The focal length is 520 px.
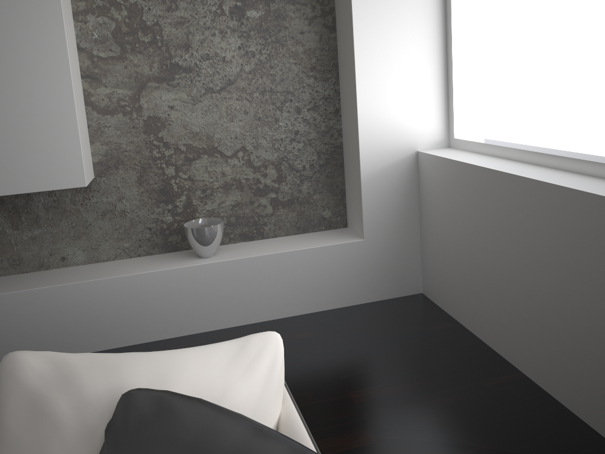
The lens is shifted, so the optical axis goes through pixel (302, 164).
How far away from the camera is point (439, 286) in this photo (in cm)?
292

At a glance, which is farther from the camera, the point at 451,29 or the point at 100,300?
the point at 451,29

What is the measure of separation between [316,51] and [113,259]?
1.68 metres

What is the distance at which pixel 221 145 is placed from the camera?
3.01 metres

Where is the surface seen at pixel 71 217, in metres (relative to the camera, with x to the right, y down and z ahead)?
(-1.27, 0.29, 2.86)

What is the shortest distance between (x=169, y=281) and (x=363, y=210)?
3.73ft

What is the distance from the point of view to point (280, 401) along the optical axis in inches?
41.5

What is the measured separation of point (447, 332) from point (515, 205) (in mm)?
845

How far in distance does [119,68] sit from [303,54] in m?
1.04

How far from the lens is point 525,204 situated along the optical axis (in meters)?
2.13

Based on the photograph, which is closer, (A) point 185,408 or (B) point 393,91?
(A) point 185,408

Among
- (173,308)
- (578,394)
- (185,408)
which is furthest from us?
(173,308)

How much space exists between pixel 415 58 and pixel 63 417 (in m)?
2.50

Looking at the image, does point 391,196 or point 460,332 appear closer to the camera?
point 460,332

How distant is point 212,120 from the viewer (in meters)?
2.98

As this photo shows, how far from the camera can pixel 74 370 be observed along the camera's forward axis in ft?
3.20

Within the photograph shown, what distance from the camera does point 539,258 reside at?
2075mm

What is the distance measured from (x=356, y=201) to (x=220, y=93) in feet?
3.30

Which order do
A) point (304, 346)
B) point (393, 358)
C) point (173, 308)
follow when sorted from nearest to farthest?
1. point (393, 358)
2. point (304, 346)
3. point (173, 308)

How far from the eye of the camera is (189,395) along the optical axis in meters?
0.97

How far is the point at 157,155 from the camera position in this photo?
115 inches

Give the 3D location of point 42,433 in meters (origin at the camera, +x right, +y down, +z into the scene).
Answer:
(-0.46, 0.47, 0.91)

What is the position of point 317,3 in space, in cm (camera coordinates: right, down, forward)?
(9, -94, 304)
